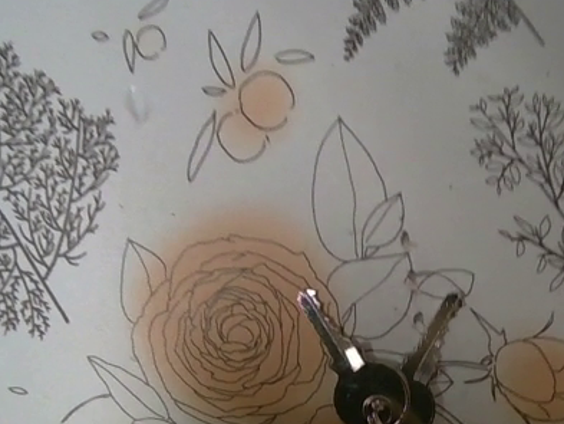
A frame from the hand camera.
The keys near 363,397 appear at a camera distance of 10.0 cm.
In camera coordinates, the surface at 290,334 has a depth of 10.5 cm.
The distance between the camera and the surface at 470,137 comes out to 9.9 cm.
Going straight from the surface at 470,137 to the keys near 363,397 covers 5.1 cm.
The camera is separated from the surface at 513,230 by 9.8 cm.
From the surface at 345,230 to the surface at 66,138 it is 5.6 cm.
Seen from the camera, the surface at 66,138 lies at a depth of 11.2 cm.
